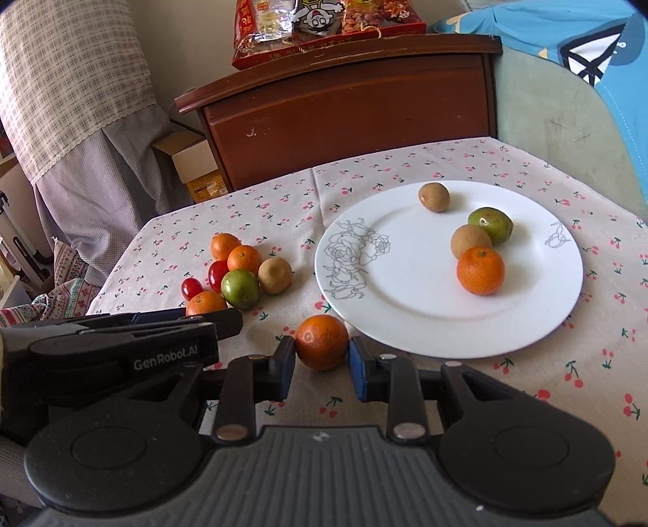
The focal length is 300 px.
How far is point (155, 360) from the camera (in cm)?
10.1
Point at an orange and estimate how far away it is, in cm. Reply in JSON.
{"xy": [322, 337], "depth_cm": 13.7}
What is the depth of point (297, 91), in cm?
36.7
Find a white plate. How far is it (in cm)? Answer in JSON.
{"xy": [385, 264], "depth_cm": 21.9}
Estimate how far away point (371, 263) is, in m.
0.224
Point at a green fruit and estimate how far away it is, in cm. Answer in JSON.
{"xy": [491, 220], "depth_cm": 19.1}
